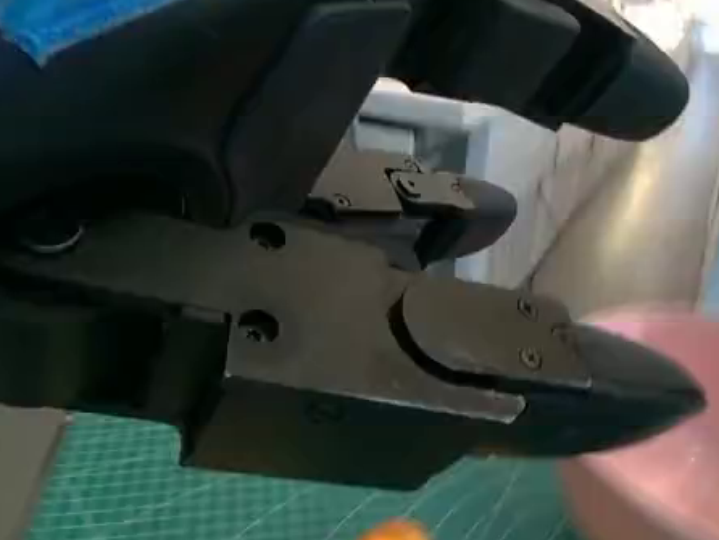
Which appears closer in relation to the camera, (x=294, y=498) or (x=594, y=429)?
(x=594, y=429)

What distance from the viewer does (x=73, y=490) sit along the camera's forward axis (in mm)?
354

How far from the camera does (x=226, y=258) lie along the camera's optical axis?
0.071 meters

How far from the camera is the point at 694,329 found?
36.9cm

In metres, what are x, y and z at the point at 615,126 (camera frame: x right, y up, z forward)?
(0.054, 0.030, 0.130)

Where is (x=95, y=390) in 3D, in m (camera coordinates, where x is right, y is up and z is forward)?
(-0.029, -0.013, 0.071)

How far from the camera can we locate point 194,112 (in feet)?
0.206

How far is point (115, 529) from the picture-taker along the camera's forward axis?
33.0cm

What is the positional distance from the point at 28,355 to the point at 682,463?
395mm

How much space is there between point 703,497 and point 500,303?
13.28 inches

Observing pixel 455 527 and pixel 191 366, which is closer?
pixel 191 366

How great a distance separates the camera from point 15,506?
342 mm

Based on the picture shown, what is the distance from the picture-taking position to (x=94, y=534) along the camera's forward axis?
327 mm

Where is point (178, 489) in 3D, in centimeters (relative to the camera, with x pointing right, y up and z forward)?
(-10.0, -12.2, 35.6)

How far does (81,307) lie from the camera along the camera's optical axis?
6.2 cm

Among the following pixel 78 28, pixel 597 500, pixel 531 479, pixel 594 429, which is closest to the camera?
pixel 78 28

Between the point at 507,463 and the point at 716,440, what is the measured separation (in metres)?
0.129

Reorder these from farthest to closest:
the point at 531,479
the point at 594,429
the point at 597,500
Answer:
the point at 531,479 → the point at 597,500 → the point at 594,429

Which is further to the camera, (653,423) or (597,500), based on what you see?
(597,500)

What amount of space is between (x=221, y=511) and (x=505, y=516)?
154mm

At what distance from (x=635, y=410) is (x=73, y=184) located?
86 mm

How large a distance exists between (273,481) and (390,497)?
0.222ft

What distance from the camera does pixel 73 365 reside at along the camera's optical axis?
67 mm
